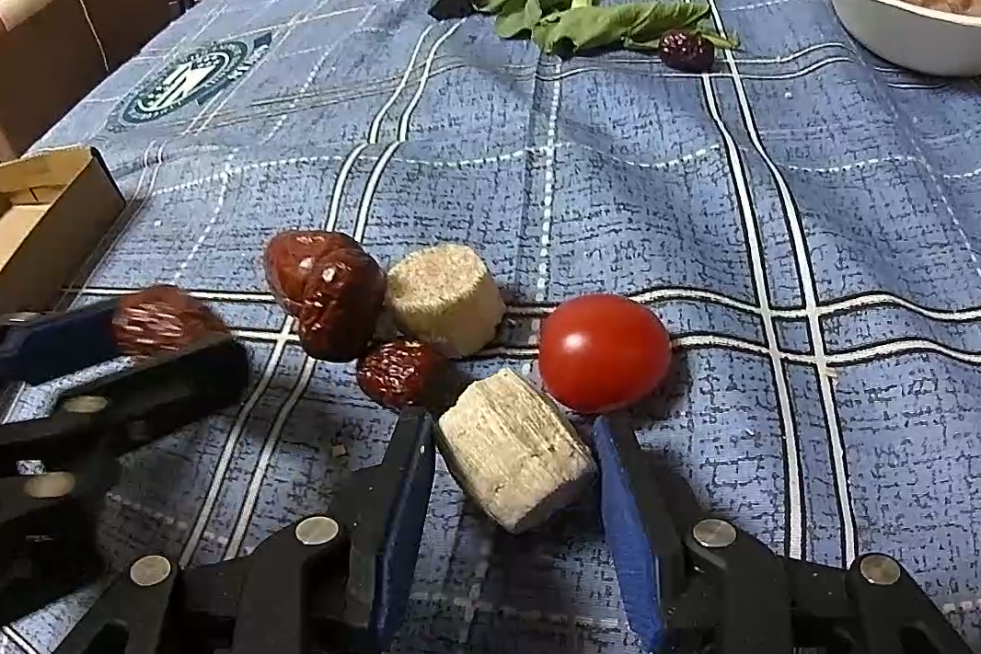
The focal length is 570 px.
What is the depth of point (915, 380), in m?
0.121
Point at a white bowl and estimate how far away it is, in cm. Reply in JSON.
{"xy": [931, 21], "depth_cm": 17.9}
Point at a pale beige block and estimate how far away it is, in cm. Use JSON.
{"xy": [515, 462], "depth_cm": 11.3}
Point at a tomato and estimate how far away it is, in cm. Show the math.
Pixel: (605, 351)
Opposite edges: (538, 369), (669, 336)
Size in the image = sqrt((669 - 538)^2 + (369 - 336)^2) = 135 px
Actual size: about 3.2 cm
Distance = focal length * actual size / size in the image = 570 * 3.2 / 135 = 13.5 cm
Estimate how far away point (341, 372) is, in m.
0.165
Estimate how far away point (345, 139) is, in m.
0.250
